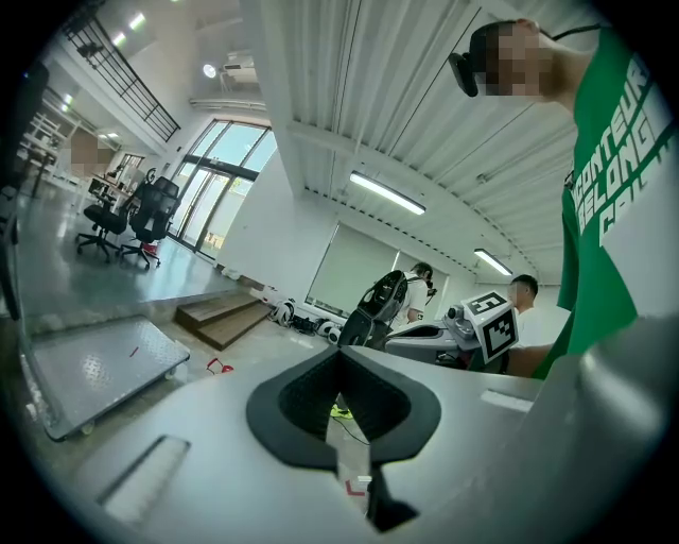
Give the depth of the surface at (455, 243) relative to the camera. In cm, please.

Roughly 302.2 centimetres

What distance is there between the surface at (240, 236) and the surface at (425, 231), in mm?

Roughly 4233 millimetres

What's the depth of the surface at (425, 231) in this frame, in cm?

Roughly 318.4 centimetres

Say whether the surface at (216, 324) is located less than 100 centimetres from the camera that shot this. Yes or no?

No

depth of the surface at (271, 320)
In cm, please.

Roughly 277.1 centimetres

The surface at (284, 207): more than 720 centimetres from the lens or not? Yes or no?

No

